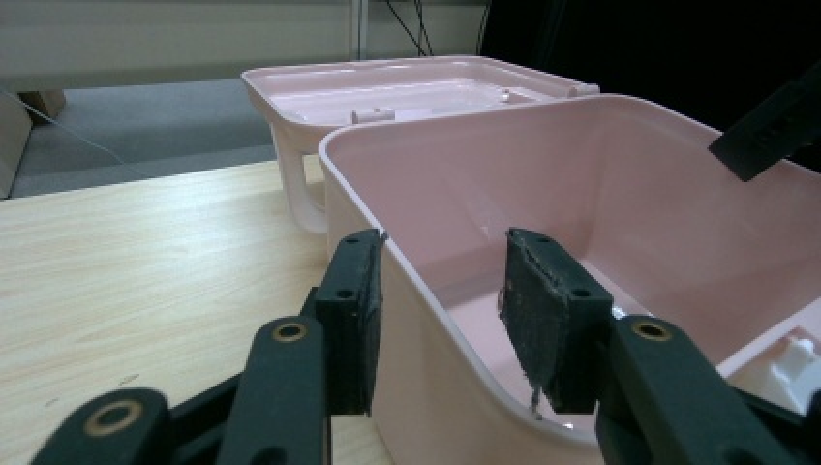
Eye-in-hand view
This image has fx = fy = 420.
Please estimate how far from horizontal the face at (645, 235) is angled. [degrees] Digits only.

88

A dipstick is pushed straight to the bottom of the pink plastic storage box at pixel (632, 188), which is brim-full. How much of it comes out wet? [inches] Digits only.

4.7

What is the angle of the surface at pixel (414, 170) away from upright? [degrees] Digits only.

3

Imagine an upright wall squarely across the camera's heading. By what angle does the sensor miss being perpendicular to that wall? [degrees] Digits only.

53

